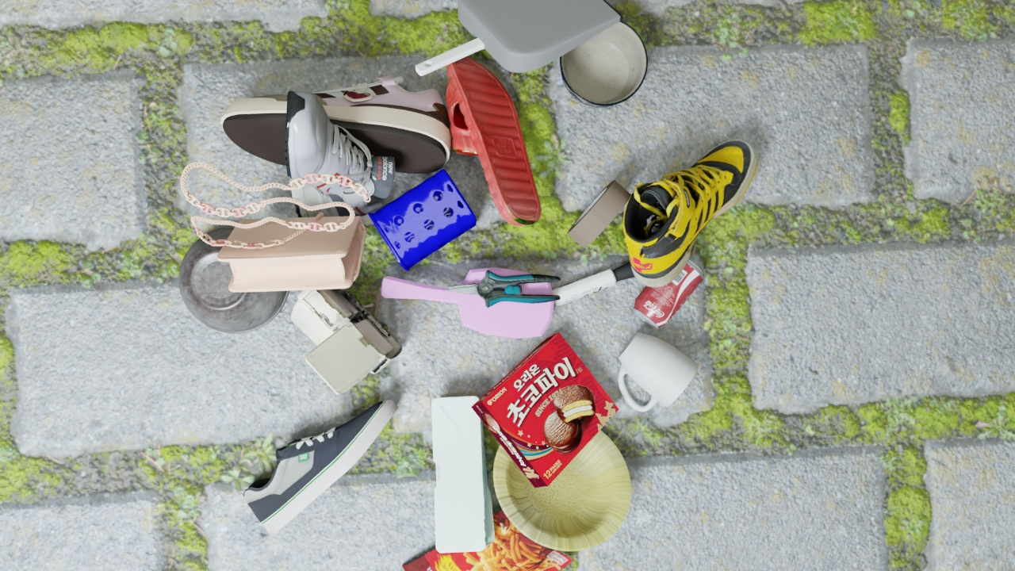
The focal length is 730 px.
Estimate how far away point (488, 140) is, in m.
0.92
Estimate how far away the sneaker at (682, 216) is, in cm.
93.5
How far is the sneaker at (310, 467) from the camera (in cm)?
95.3
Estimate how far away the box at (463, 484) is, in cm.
95.1
